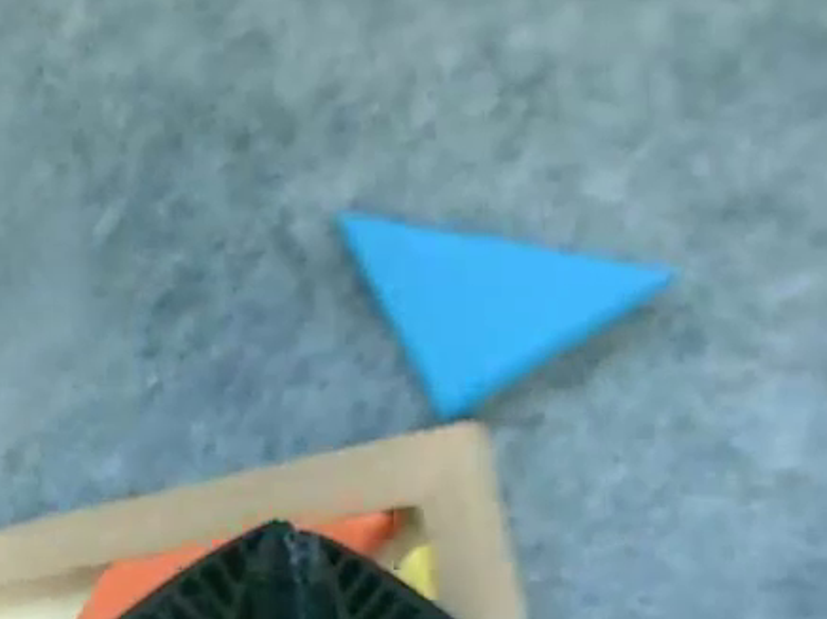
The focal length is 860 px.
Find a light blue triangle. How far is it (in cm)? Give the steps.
Pixel: (494, 300)
Endpoints: (476, 408), (505, 240)
Size in the image = √((505 − 476)² + (408 − 240)²) = 170 px
Physical size ≈ 2.6 cm
Distance from the camera = focal length × physical size / size in the image = 860 × 2.6 / 170 = 13.2 cm
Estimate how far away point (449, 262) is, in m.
0.134
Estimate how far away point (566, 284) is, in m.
0.126
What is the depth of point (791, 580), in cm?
11.5
